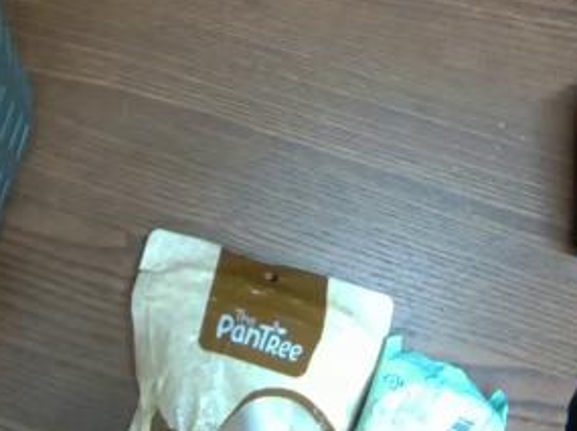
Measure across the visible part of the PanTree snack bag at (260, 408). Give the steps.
Physical size ~ 12.2 cm
Edge pixels: (139, 378), (347, 430)
Apparent size = sqrt((347 - 139)**2 + (430 - 378)**2) = 214 px
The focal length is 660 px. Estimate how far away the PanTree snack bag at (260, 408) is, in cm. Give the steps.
Depth = focal length * physical size / apparent size = 660 * 12.2 / 214 = 37.6 cm
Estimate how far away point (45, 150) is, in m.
0.416
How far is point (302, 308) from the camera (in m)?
0.382
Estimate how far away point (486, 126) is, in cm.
43.7
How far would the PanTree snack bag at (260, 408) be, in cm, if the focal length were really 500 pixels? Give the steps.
Depth = focal length * physical size / apparent size = 500 * 12.2 / 214 = 28.5 cm
